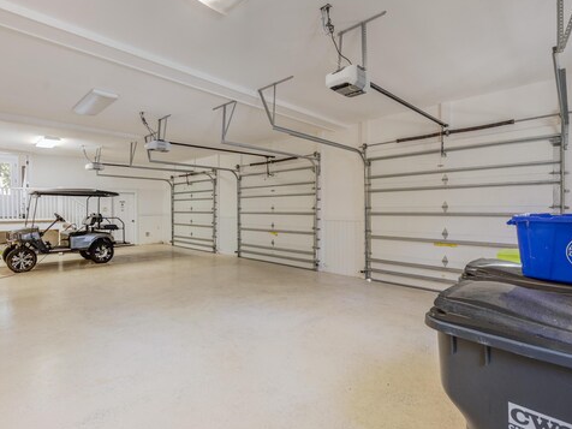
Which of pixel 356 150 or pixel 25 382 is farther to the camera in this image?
pixel 356 150

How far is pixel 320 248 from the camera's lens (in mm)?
6799

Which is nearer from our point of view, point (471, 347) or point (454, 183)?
point (471, 347)

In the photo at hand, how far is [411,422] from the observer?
2.02 m

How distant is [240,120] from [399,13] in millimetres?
3435

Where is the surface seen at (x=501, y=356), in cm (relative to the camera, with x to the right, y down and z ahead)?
(64, 43, 105)

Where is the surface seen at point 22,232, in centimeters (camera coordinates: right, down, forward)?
(-544, 37, 587)

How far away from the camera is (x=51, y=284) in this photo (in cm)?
498

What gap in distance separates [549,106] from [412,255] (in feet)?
8.72

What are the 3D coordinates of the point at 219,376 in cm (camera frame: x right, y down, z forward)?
(-52, 123, 238)

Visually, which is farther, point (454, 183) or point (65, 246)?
point (65, 246)

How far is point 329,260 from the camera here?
6.68 meters

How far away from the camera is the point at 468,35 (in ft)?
10.2

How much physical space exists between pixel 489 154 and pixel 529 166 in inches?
18.7

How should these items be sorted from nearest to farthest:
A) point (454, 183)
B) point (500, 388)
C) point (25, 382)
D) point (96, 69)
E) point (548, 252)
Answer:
point (500, 388) < point (548, 252) < point (25, 382) < point (96, 69) < point (454, 183)

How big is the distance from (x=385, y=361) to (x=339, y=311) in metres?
1.30

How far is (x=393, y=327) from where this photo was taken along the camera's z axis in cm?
360

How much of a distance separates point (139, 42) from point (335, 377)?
339 centimetres

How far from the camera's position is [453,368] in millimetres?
1138

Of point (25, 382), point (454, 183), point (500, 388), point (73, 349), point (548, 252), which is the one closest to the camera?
point (500, 388)

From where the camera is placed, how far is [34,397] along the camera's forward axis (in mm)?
1975

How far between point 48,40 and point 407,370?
4206mm

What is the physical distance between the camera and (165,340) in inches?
116
